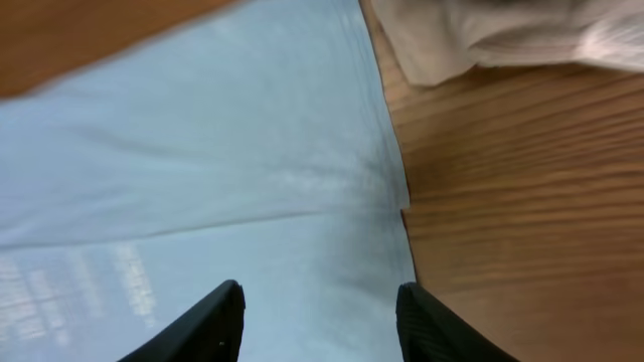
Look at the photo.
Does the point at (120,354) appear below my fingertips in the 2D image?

Yes.

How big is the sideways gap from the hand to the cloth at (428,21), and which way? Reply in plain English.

5.5 cm right to line up with the cloth at (428,21).

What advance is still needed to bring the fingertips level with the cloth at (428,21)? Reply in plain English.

Estimated 11.2 cm.

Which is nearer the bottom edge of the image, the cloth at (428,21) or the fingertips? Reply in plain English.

The fingertips are nearer the bottom of the image than the cloth at (428,21).

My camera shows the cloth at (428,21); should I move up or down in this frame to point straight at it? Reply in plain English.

The gripper should go up.

